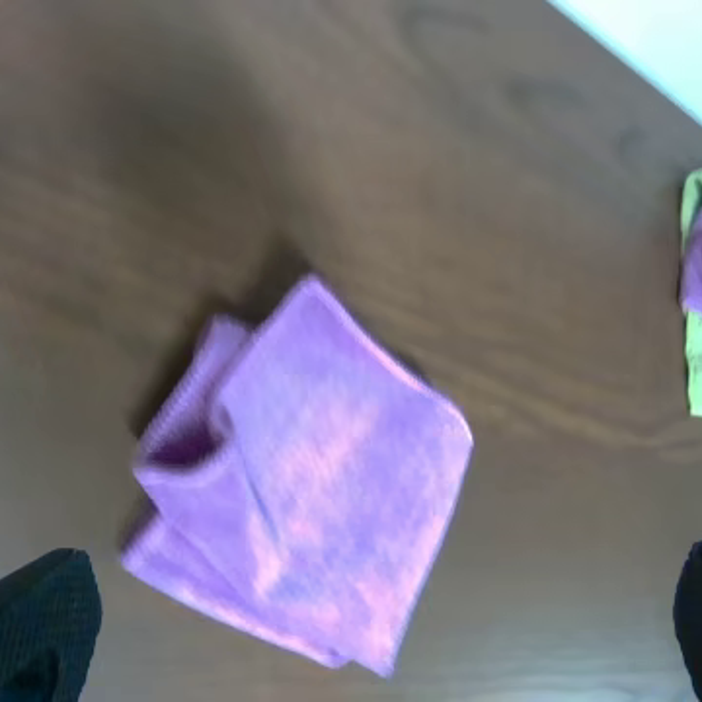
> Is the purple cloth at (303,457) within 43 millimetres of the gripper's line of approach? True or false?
false
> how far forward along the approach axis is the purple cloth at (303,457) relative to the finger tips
roughly 166 millimetres
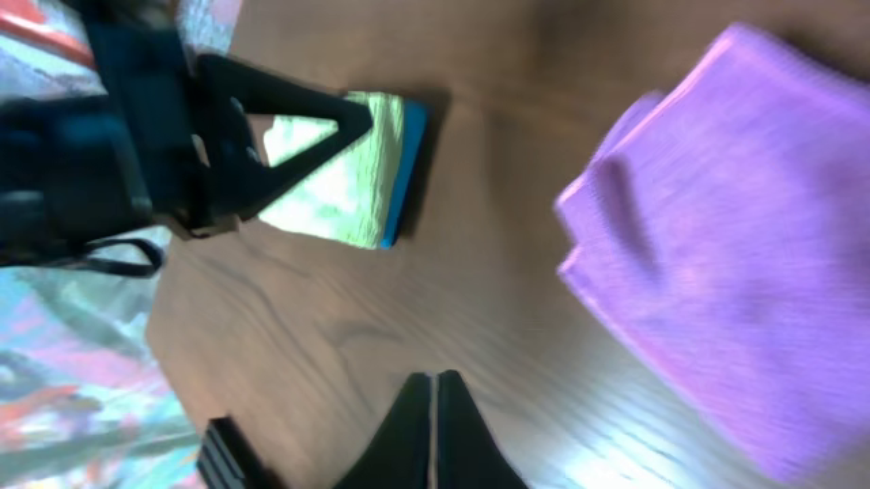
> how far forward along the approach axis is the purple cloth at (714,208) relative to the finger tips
roughly 114 millimetres
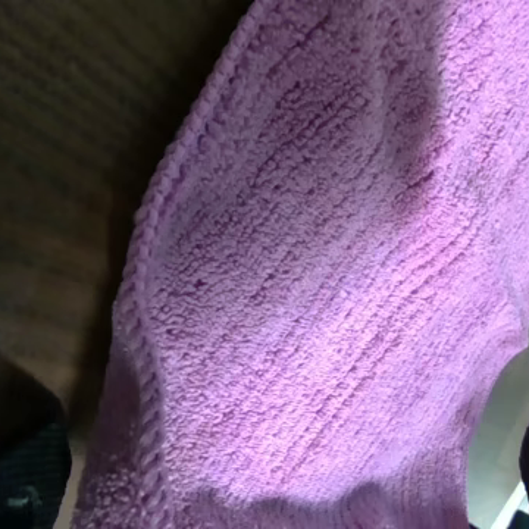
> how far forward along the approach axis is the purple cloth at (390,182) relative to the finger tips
roughly 60 millimetres
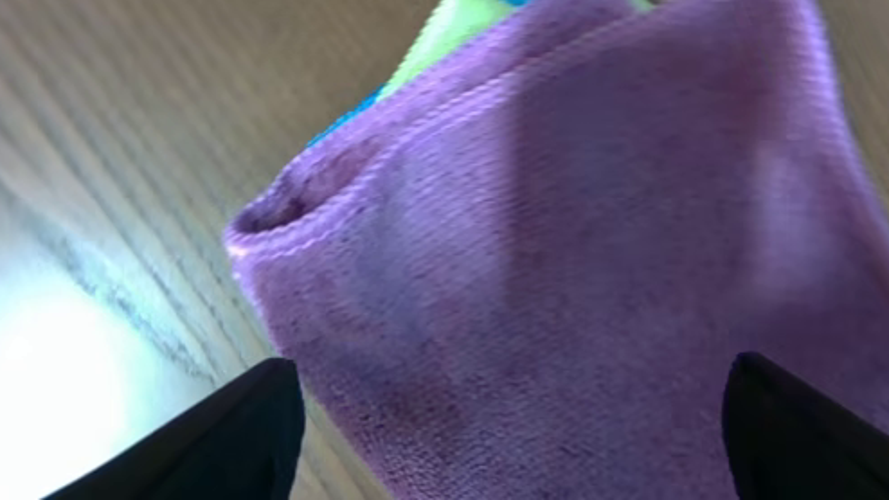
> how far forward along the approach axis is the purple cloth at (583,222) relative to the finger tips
roughly 39 millimetres
